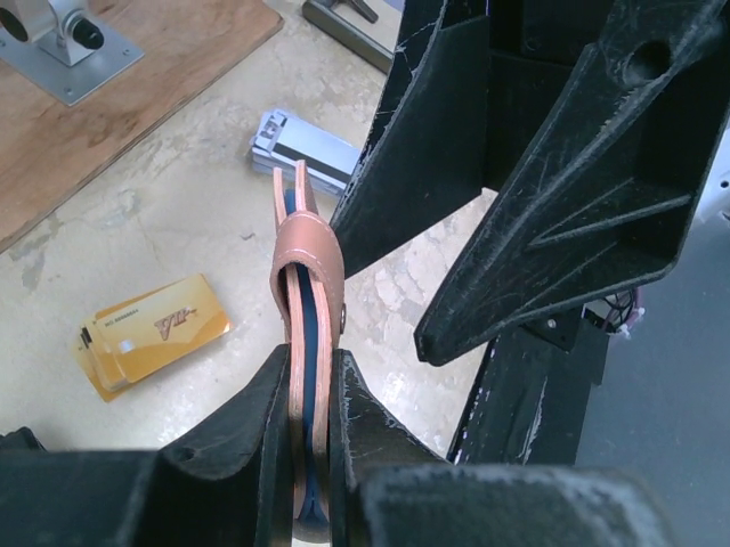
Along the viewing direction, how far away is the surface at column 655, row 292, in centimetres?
roughly 60.7 cm
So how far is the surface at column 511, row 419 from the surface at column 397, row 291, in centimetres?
roughly 16.2 cm
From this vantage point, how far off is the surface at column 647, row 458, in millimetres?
roughly 499 mm
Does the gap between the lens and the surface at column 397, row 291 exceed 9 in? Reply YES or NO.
YES
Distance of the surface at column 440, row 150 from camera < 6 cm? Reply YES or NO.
NO
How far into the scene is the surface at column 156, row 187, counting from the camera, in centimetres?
roughly 44.1 cm
